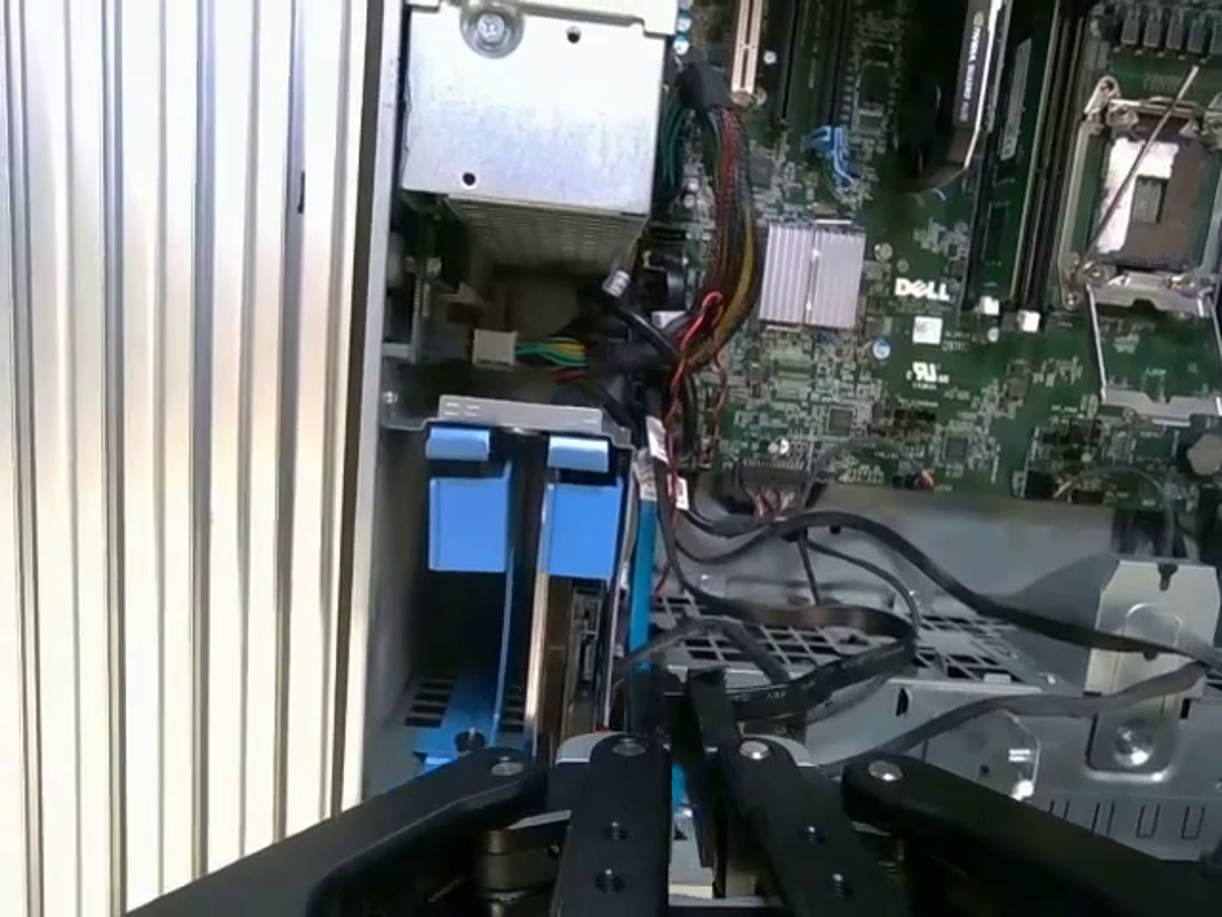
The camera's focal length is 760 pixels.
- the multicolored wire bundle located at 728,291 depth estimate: 0.273 meters.
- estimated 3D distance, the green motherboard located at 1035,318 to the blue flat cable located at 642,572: 0.211 meters.
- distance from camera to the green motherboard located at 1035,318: 0.331 meters.
